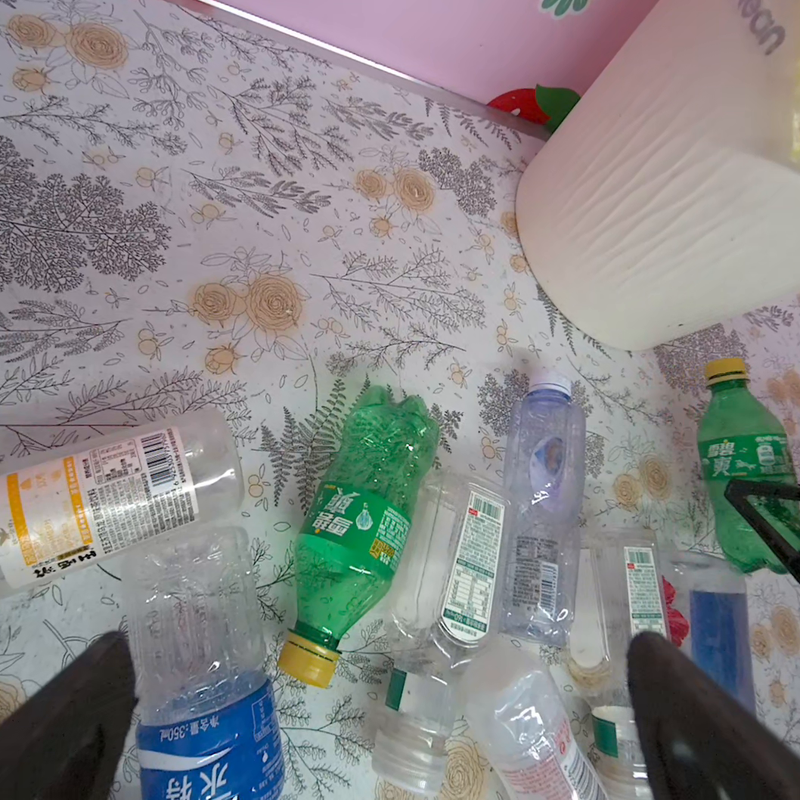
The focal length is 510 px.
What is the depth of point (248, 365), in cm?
34.6
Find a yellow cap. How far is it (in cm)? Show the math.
Location: (308, 659)
Endpoints: (281, 650), (333, 673)
Span in pixels = √((333 − 281)² + (673 − 650)²) = 57 px
Actual span ≈ 3.0 cm
Depth = focal length × actual span / span in pixels = 510 × 3.0 / 57 = 26.8 cm
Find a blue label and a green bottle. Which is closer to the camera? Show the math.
Blue label: at (212, 757), depth ≈ 22.2 cm
Green bottle: at (358, 521), depth ≈ 28.1 cm
Depths: 22.2 < 28.1
Answer: blue label
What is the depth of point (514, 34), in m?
0.486
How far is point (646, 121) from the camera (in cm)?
35.2
